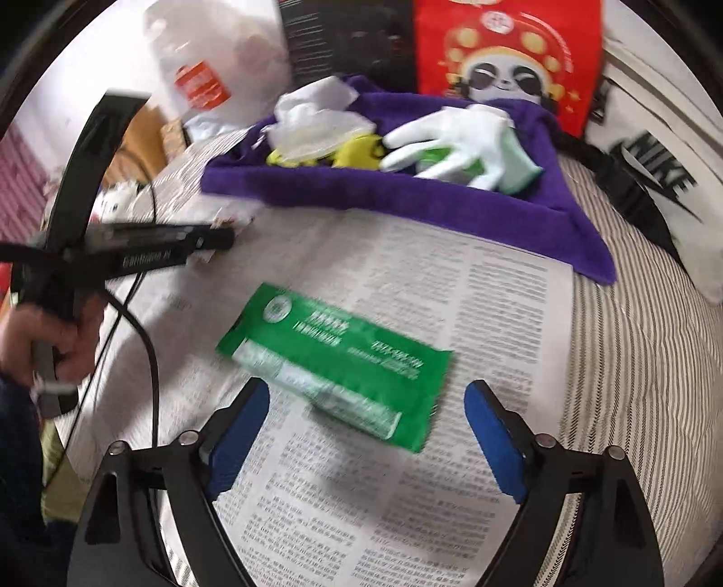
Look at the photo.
- Which direction, left or right, would you tug the white glove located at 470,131 to get it farther from the middle of the image?
- Right
- Reading the photo as a north-up map, which of the white glove or the green packet located at 365,374 would you reach first when walking in from its northern edge?
- The white glove
